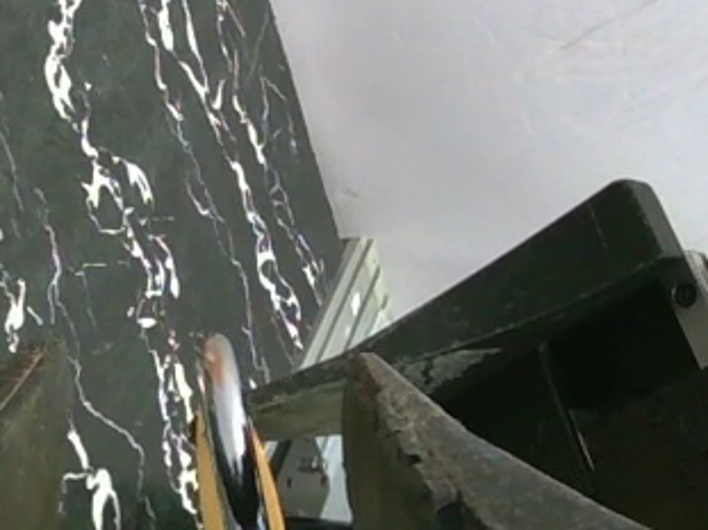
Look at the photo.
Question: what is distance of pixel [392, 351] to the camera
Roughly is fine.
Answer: 247 mm

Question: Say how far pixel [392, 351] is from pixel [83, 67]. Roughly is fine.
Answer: 258 mm

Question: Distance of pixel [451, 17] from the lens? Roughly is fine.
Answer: 657 mm

